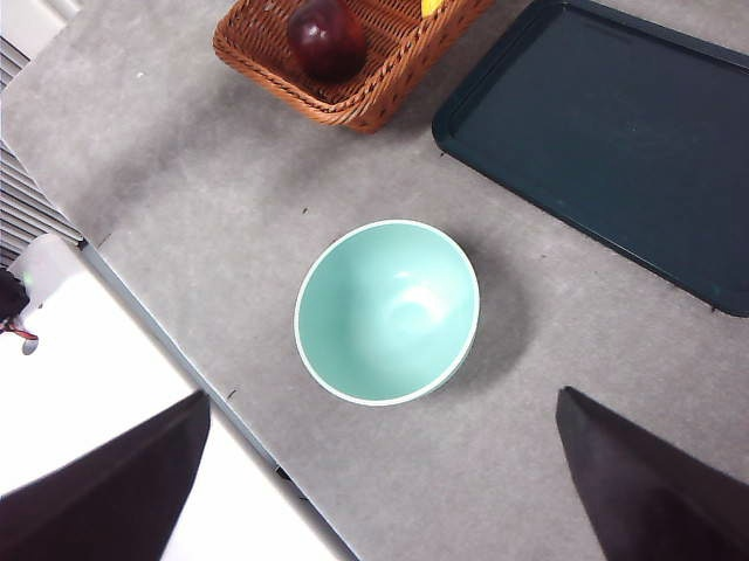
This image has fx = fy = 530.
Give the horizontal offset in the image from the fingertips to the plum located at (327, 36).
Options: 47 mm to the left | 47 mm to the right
47 mm to the left
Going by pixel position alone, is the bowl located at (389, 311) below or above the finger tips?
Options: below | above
above
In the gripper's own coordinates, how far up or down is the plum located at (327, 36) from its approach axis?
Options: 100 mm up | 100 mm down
100 mm up
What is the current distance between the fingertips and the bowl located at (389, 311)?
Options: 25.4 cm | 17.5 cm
25.4 cm
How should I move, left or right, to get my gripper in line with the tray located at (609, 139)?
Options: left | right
right
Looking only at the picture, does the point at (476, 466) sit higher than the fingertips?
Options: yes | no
no
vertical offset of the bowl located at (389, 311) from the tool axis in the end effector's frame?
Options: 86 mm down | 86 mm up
86 mm down
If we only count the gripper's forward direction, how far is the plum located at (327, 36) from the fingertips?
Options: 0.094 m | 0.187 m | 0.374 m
0.374 m
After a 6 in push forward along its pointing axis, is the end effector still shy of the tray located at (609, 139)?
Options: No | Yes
Yes
